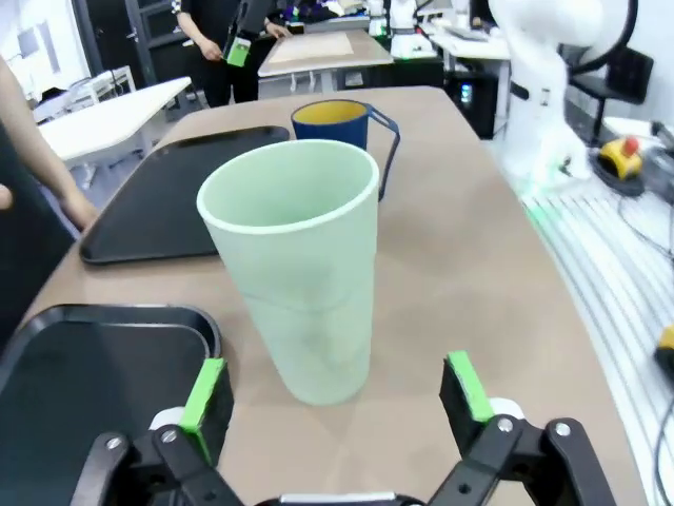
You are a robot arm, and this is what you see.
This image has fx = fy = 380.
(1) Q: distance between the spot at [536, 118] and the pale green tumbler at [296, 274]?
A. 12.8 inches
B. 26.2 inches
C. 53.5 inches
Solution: B. 26.2 inches
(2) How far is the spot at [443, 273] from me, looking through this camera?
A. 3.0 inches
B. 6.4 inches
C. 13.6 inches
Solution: C. 13.6 inches
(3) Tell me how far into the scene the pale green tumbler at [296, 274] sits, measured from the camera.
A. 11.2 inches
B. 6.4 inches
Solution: B. 6.4 inches
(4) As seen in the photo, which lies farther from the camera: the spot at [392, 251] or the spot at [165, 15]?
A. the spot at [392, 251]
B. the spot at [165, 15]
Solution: B. the spot at [165, 15]
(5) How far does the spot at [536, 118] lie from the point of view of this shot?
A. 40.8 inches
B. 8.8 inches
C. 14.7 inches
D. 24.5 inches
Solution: D. 24.5 inches
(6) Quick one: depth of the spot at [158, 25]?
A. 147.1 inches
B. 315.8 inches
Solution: A. 147.1 inches
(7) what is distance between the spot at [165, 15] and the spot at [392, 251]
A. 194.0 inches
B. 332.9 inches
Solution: A. 194.0 inches
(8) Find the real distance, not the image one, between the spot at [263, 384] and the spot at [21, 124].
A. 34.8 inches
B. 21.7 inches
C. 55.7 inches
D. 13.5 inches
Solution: B. 21.7 inches
